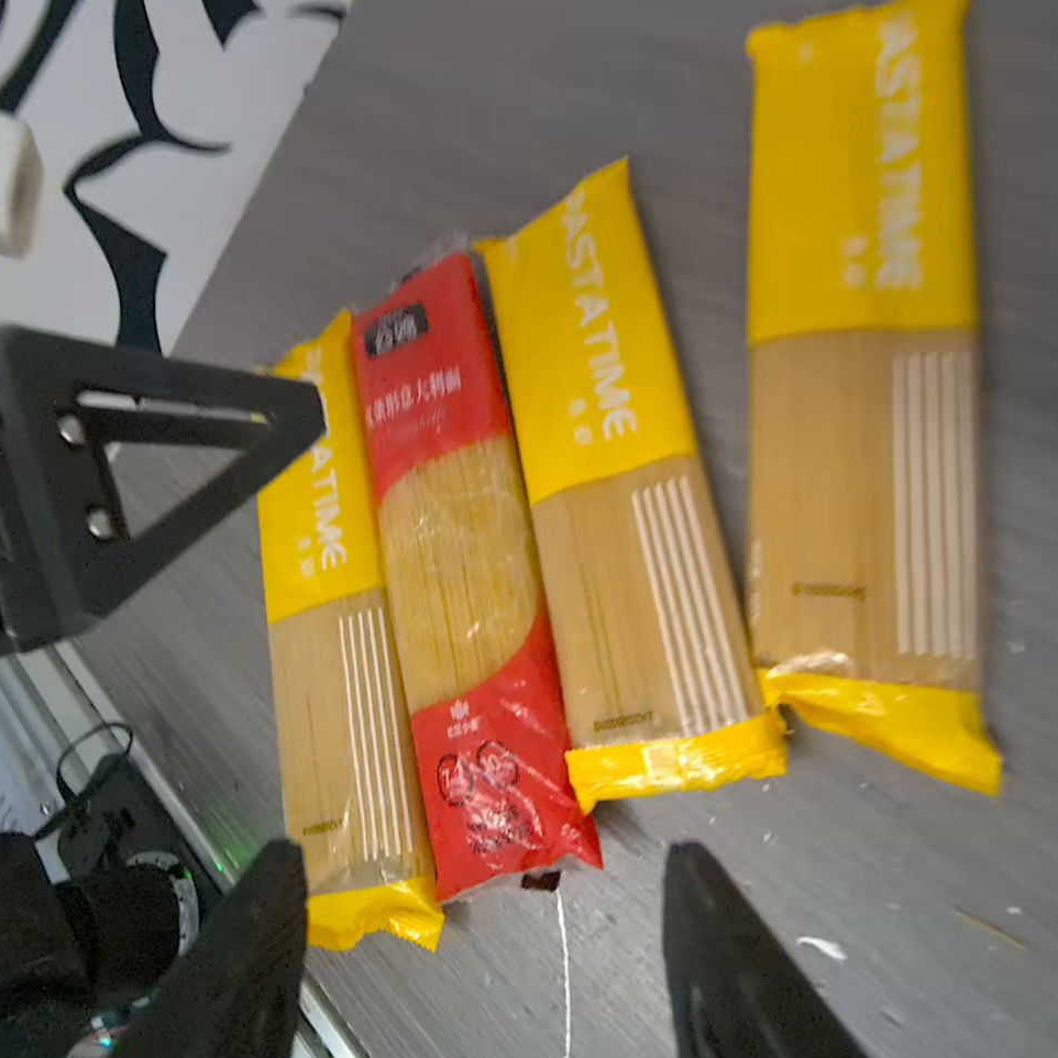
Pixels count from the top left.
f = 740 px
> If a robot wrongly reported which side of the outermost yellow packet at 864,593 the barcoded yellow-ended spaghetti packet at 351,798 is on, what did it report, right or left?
right
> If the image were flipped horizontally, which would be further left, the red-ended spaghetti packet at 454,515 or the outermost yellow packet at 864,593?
the outermost yellow packet
